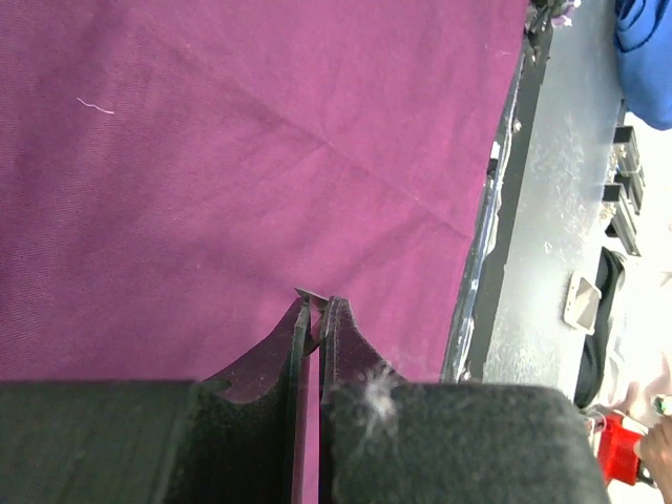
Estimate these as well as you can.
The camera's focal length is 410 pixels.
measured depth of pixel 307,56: 7.7 inches
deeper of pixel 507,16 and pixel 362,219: pixel 507,16
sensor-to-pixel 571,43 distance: 19.4 inches
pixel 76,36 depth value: 5.0 inches
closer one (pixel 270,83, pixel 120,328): pixel 120,328
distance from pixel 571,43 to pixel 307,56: 17.8 inches
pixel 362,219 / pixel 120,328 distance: 5.5 inches
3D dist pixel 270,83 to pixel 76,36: 3.0 inches
